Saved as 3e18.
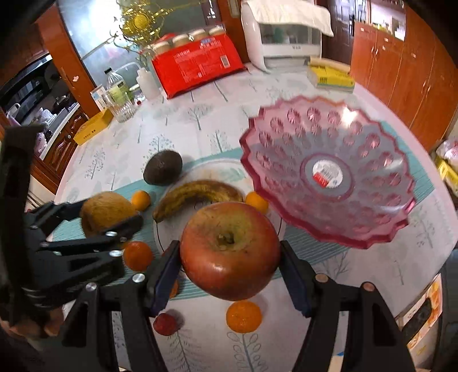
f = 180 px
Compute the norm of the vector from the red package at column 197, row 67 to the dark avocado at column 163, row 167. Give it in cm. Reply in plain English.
roughly 39.6 cm

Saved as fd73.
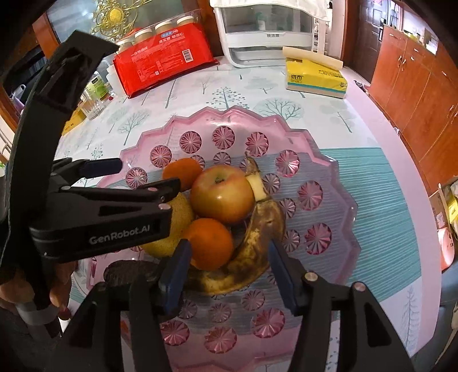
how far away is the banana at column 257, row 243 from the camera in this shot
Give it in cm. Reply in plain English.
The depth is 14.1 cm.

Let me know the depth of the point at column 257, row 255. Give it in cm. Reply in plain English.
The depth is 14.0 cm.

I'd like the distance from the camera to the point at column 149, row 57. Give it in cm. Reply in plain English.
That's 33.7 cm.

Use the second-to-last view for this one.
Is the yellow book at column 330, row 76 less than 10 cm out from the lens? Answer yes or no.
no

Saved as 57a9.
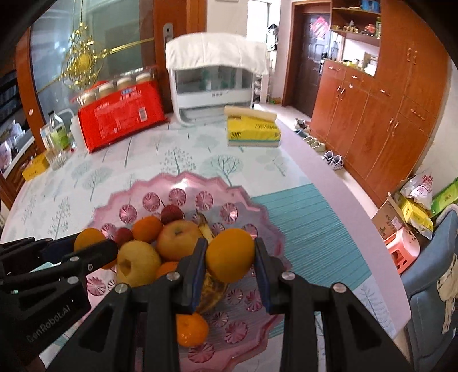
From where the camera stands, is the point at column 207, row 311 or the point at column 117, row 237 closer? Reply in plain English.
The point at column 207, row 311 is in front.

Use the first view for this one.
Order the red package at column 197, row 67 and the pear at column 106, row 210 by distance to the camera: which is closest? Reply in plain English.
It looks like the pear is nearer.

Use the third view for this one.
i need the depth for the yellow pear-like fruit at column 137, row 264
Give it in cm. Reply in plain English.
The yellow pear-like fruit at column 137, row 264 sits about 16.5 cm away.

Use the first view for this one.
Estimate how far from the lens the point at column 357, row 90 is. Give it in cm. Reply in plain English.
It's 38.0 cm away.

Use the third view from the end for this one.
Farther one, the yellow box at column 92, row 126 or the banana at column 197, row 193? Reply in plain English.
The yellow box is further away.

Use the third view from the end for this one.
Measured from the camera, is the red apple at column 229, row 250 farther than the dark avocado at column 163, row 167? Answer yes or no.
no

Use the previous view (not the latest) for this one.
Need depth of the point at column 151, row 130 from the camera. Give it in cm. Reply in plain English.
The point at column 151, row 130 sits about 19.9 cm away.

